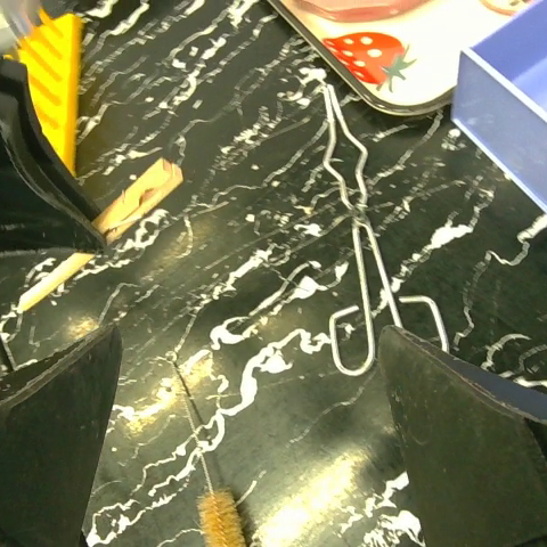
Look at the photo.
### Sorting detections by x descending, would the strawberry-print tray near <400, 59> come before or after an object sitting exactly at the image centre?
before

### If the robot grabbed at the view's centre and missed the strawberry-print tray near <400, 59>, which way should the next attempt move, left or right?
right

